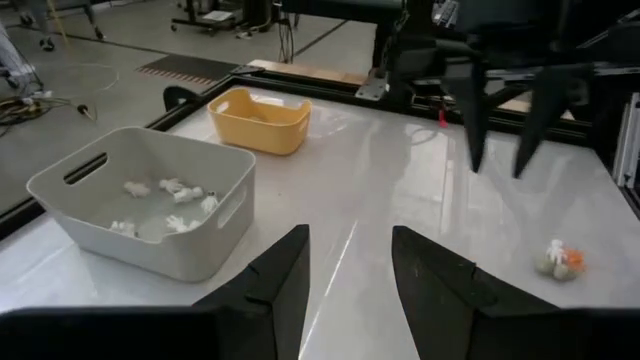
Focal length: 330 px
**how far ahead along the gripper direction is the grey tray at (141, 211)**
26.1cm

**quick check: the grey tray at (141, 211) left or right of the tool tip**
left

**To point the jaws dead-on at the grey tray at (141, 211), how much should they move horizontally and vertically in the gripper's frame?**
left 23.3cm / down 11.2cm

